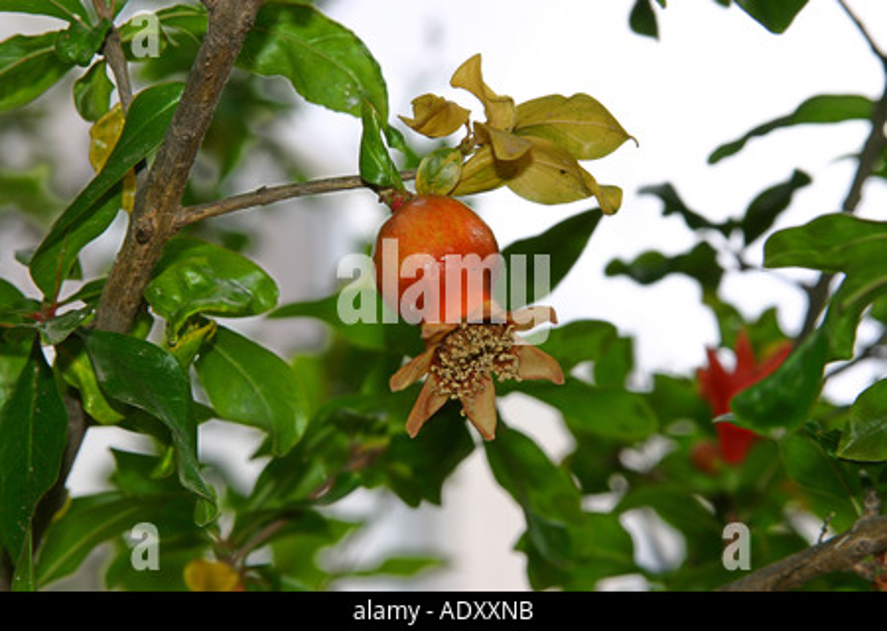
Query: Compare the depth of pixel (347, 436) and the pomegranate fruit at (434, 259); which is closer to the camera?
a. the pomegranate fruit at (434, 259) b. pixel (347, 436)
Result: a
Query: The pomegranate fruit at (434, 259) from the thin twig at (272, 196), distance?
a. 8.2 cm b. 1.9 cm c. 17.0 cm d. 4.0 cm
Result: d
Query: distance camera the withered flower
a. 55.1 cm b. 38.6 cm c. 27.0 cm
Result: b
Query: Range to the yellow leaf at (572, 125)?
a. 63.6 cm b. 21.9 cm c. 37.3 cm
Result: c
Query: Please report the distance between the lens and the green leaf at (101, 188).
a. 36.9 cm b. 23.2 cm
Result: a
Query: Need the closer of pixel (537, 115) and pixel (513, 444) to the camera.
a. pixel (537, 115) b. pixel (513, 444)
Result: a
Query: What's the distance from my viewpoint to the thin twig at (272, 196)?
a. 23.4 cm b. 15.3 cm c. 35.8 cm d. 54.9 cm
Result: c
Query: Calculate the distance from the green leaf at (101, 188) to the yellow leaf at (572, 125).
a. 6.0 cm b. 11.2 cm
Result: b
